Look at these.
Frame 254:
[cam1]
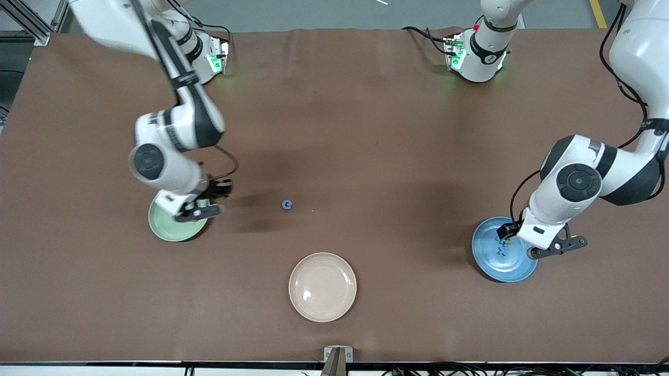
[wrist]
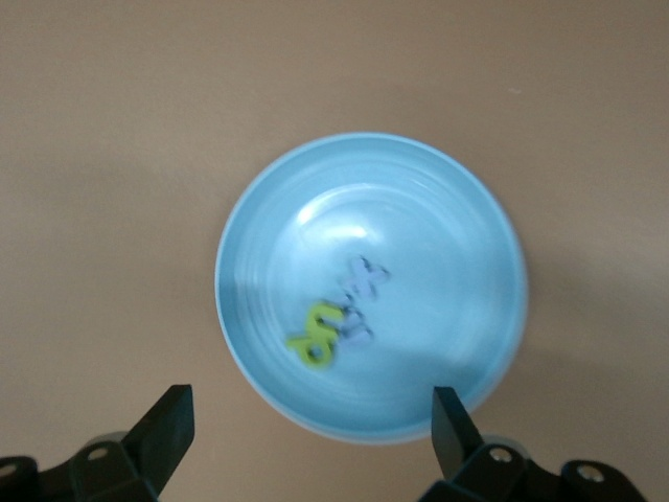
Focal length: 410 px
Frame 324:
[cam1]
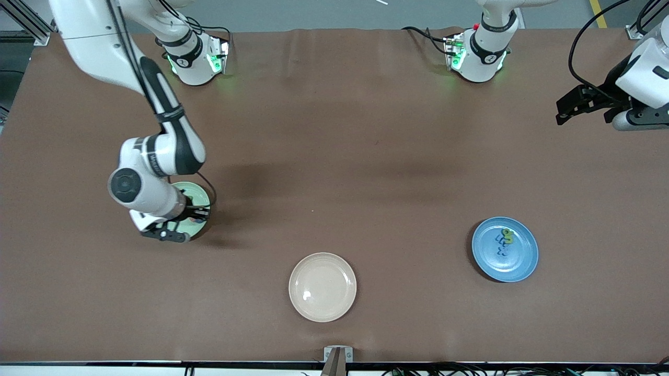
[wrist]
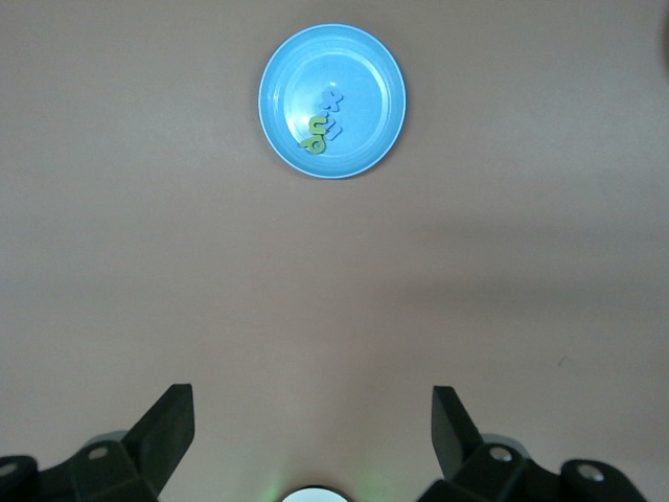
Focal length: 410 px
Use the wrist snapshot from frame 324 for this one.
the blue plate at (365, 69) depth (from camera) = 551 mm.
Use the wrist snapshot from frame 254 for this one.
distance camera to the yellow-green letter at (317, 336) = 284 mm.
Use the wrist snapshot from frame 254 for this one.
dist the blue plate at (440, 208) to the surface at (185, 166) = 189 mm.
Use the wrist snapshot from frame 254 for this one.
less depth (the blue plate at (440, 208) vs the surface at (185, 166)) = The blue plate at (440, 208).
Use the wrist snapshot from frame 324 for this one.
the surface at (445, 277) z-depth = 611 mm.
